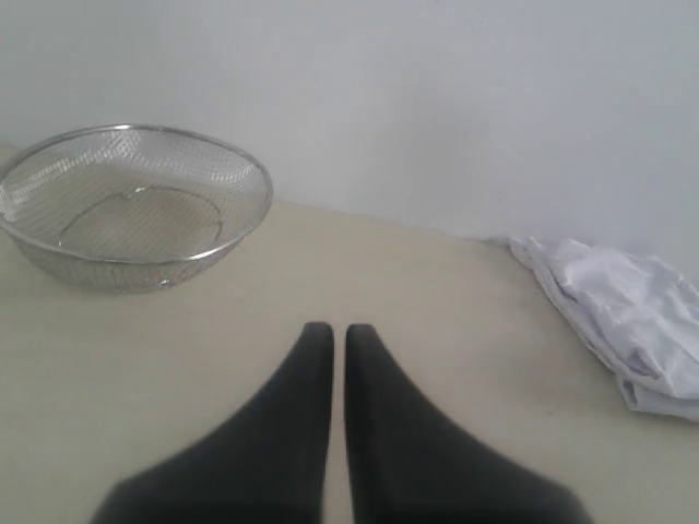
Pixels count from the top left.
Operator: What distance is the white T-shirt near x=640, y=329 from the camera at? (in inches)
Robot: 21.7 in.
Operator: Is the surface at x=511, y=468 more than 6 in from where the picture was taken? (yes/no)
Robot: no
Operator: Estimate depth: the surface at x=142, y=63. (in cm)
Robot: Around 61.5 cm.
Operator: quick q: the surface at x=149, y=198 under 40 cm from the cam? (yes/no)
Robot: no
